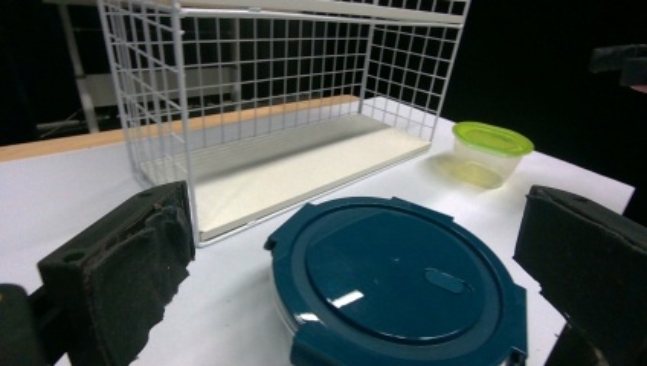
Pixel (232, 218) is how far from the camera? It's 313 mm away.
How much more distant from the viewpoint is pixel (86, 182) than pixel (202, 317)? Estimated 128 mm.
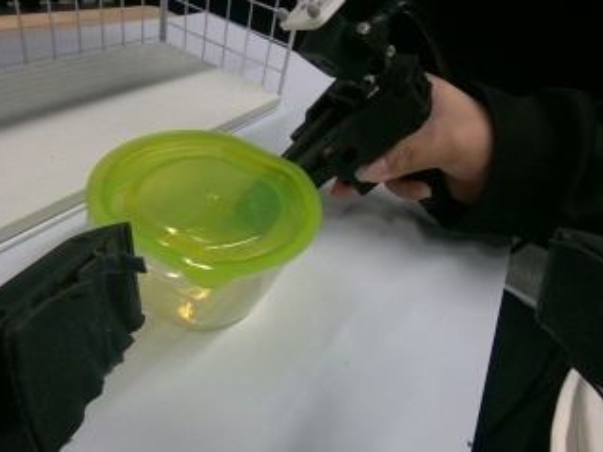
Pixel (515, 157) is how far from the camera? It's 257 mm away.
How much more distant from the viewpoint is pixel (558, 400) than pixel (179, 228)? Estimated 62 mm.
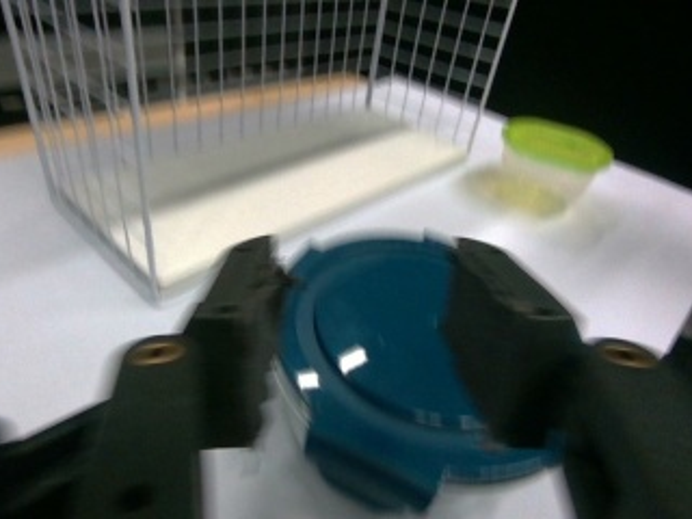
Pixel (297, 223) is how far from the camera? It's 373 mm away.
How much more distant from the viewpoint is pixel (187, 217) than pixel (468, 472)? Estimated 192 mm.
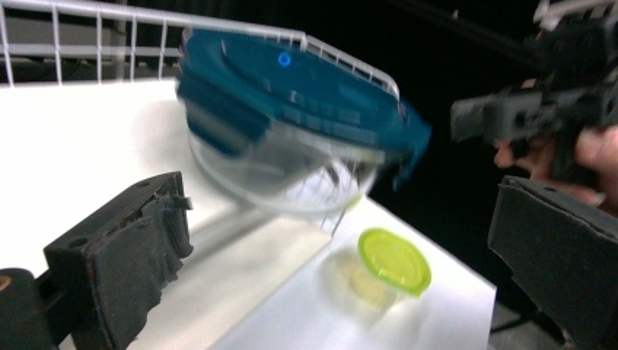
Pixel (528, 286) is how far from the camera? It's 79 mm away.
